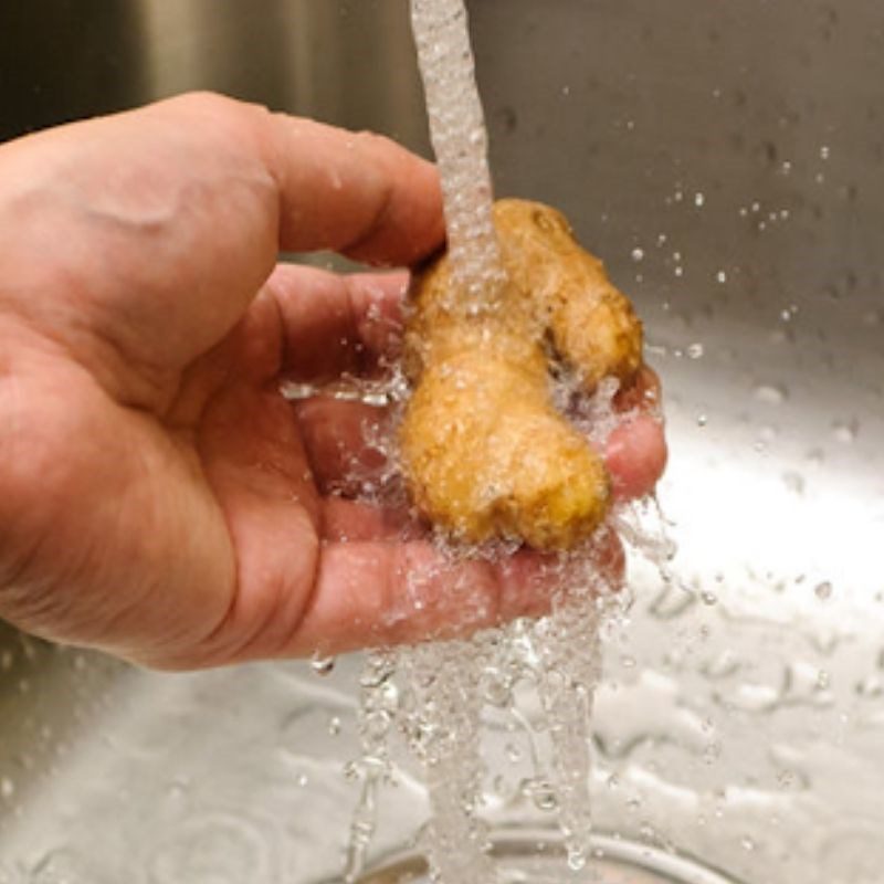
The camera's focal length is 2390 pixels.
Along its longest axis, how long is the ginger root located at 506,386?
(a) 0.066 meters (b) 0.036 meters (c) 0.020 meters
Answer:
a
How far does the camera sit from the ginger root located at 506,386?
(a) 0.714 meters (b) 0.459 meters (c) 1.110 meters
Answer:
b
check: width of the ginger root located at 506,386 < 0.08 meters?
(a) Yes (b) No
Answer:
a
